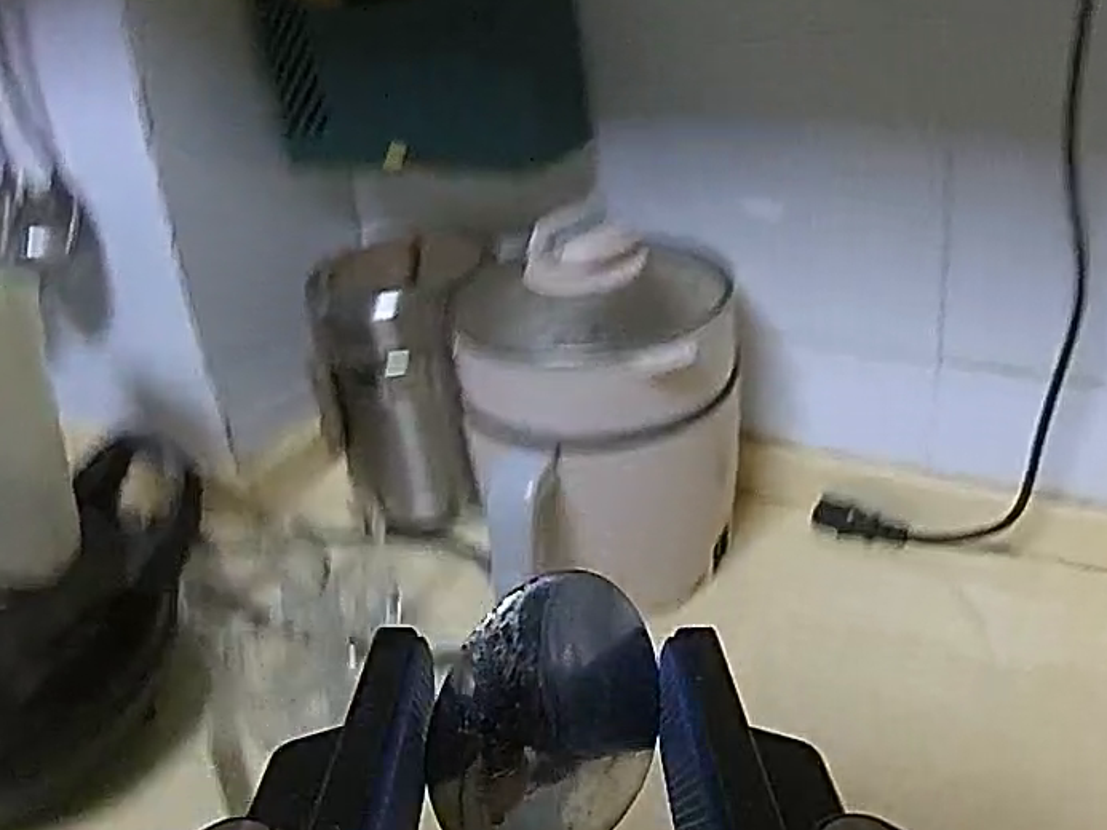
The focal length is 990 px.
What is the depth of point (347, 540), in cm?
66.9
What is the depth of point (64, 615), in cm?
49.5
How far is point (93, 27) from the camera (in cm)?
57.3
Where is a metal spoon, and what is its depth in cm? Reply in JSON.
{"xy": [545, 715], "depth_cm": 11.4}
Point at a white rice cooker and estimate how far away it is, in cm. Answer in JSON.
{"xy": [598, 355], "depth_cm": 50.2}
